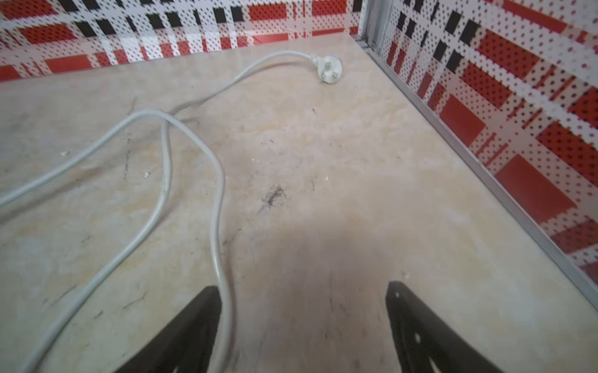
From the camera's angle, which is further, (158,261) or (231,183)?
(231,183)

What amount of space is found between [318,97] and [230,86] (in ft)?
0.43

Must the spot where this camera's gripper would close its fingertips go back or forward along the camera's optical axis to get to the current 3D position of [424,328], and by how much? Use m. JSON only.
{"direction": "back", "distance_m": 0.027}

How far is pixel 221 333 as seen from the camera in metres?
0.14

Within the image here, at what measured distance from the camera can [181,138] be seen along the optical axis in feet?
0.82

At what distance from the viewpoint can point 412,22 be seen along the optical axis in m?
0.34

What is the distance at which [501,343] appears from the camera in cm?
13.7

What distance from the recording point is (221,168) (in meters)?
0.21

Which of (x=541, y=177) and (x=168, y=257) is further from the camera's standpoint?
(x=541, y=177)

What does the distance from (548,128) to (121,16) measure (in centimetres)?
60.4

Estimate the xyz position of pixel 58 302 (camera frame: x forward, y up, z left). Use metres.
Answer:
(0.154, -0.082, 0.179)

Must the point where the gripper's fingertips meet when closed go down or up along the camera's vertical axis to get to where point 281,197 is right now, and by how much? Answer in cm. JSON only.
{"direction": "up", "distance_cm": 3.8}

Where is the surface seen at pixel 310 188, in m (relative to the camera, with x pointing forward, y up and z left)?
(0.207, -0.005, -0.009)

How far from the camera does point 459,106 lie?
0.964ft

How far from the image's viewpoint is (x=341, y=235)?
0.590 feet

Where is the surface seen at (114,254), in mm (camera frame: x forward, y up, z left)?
(174, -55, 155)

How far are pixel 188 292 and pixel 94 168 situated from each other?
18.1 centimetres

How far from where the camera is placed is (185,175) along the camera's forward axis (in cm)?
21.9

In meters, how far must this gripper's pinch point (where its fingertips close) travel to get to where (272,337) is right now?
0.07

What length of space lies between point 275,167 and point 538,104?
272mm

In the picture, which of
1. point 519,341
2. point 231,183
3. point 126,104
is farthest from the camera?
point 126,104

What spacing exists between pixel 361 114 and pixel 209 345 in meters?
0.26

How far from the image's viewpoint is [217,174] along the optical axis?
0.710ft

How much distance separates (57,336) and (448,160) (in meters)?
0.36

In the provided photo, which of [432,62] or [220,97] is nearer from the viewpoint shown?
[220,97]

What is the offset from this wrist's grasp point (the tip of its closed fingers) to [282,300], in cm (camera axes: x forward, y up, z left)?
(5.7, -2.9, 1.5)

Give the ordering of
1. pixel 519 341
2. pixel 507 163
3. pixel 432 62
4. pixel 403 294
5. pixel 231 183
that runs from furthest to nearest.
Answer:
pixel 432 62
pixel 507 163
pixel 231 183
pixel 519 341
pixel 403 294
